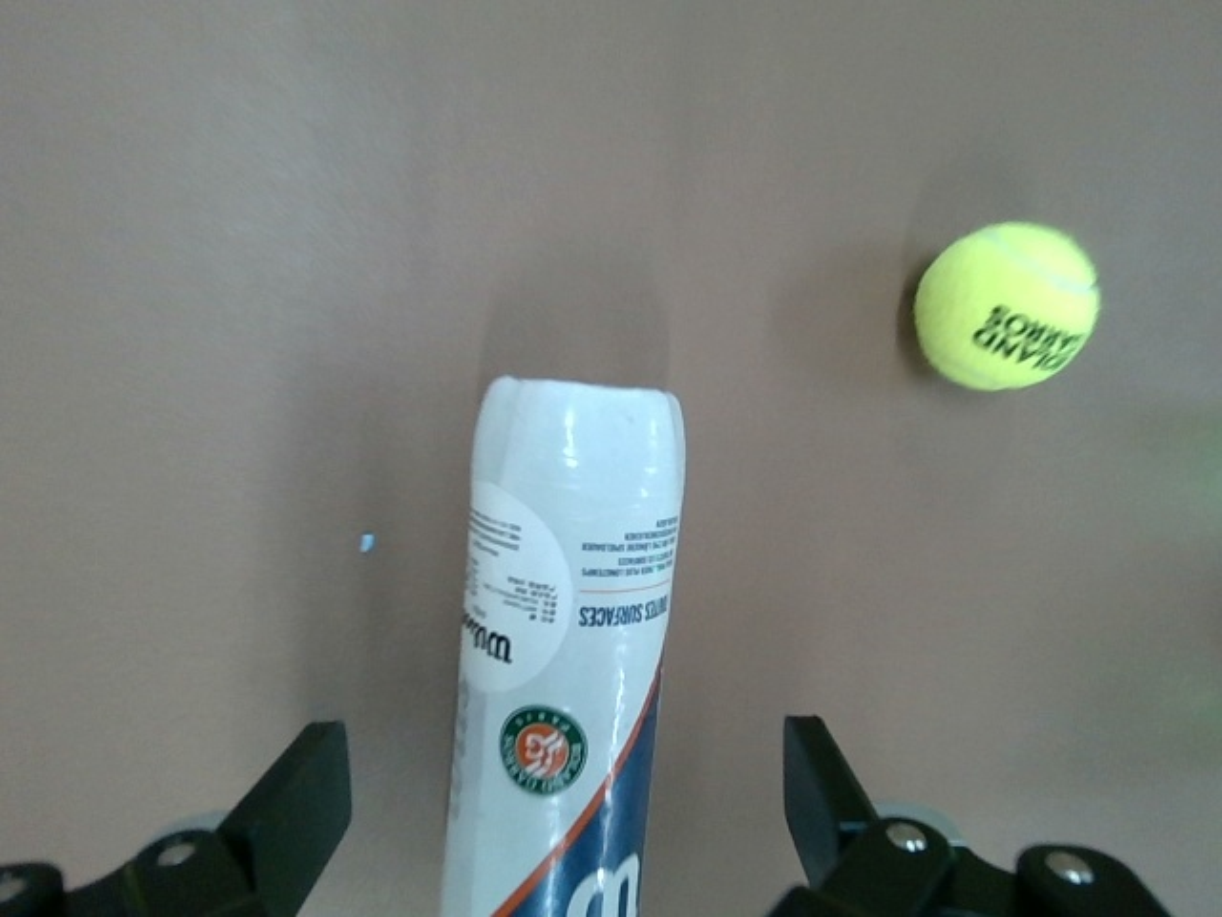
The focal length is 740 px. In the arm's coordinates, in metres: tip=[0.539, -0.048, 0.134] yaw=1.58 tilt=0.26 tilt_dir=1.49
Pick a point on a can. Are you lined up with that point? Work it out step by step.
Can: at (564, 650)
Where the gripper would land: (520, 620)
Gap right in the image ≈ 0.013 m
Gap up in the image ≈ -0.009 m
Image right, in the arm's axes = (cos(yaw), sin(yaw)) = (cos(1.58), sin(1.58)) = (-0.009, 1.000)
Image up, in the arm's axes = (-sin(yaw), cos(yaw)) = (-1.000, -0.009)
Move = gap right × image right + gap up × image up = 0.013 × (-0.009, 1.000) + (-0.009) × (-1.000, -0.009) = (0.009, 0.013) m
New position = tip + move = (0.539, -0.048) + (0.009, 0.013) = (0.548, -0.035) m
Length of the move = √(0.009² + 0.013²) = 0.016 m
Lined up (within 0.02 m)? 0.016 < 0.02, so yes
